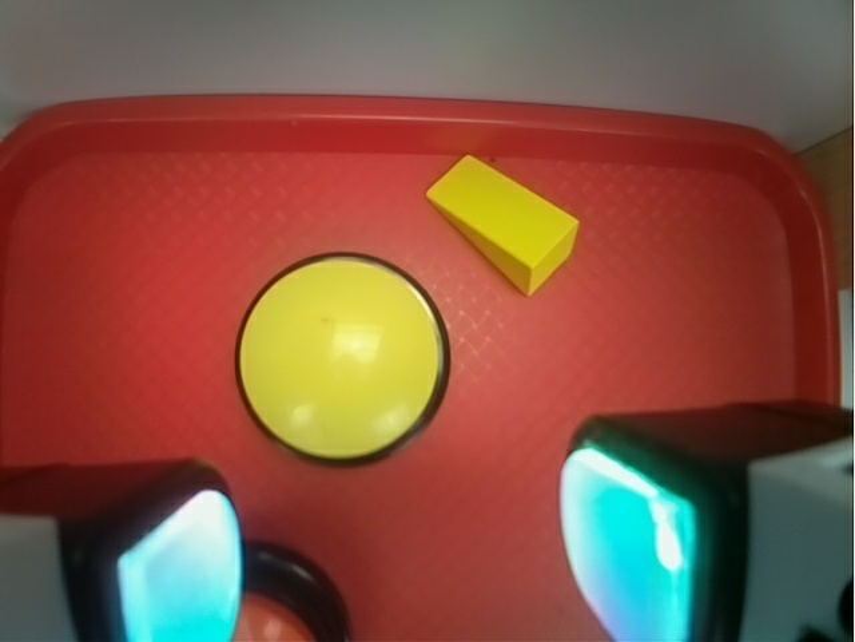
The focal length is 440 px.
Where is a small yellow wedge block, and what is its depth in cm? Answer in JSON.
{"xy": [515, 226], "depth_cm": 18.2}
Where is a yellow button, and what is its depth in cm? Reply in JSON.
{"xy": [342, 344], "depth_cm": 15.4}
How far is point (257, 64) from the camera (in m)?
0.17
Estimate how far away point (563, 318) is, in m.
0.20
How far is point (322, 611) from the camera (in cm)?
16.6
